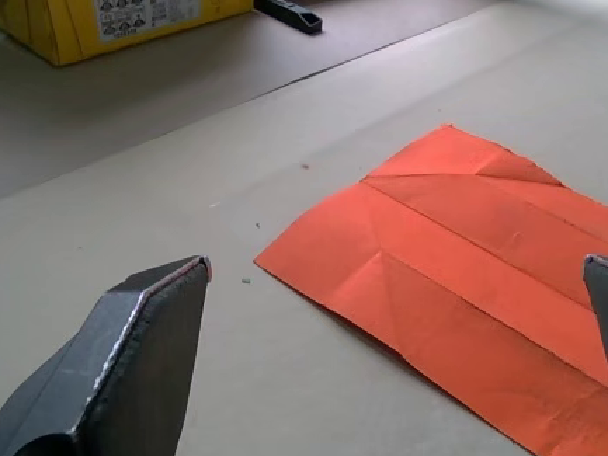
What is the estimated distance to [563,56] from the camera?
368 millimetres

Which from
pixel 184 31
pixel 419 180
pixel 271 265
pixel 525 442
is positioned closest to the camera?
pixel 525 442

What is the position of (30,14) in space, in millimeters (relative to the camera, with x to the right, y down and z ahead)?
(-141, -111, 301)

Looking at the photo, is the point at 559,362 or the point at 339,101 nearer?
the point at 559,362

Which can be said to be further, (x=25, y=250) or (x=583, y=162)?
(x=583, y=162)

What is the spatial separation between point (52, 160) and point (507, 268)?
0.661ft

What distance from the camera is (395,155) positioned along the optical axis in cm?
27.0

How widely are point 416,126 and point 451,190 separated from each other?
5.4 centimetres

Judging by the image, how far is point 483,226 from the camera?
0.771ft

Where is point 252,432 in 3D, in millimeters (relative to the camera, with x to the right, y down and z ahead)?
(-15, 60, 163)

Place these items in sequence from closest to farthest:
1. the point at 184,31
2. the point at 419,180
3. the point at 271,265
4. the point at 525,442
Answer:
the point at 525,442, the point at 271,265, the point at 419,180, the point at 184,31

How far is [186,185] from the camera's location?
0.246m

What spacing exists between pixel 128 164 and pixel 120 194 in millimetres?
21

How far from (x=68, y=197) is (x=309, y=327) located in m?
0.118

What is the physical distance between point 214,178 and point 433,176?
101mm

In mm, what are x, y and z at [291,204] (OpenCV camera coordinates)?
(-5, -10, 239)

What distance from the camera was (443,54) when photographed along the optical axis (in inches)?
14.24

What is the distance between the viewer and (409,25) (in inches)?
15.46

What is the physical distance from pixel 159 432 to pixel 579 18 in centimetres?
46.1

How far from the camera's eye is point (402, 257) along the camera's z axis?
0.219 meters

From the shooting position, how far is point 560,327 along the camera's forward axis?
19.5cm

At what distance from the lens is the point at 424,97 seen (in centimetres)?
31.6

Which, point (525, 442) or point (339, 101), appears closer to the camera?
point (525, 442)
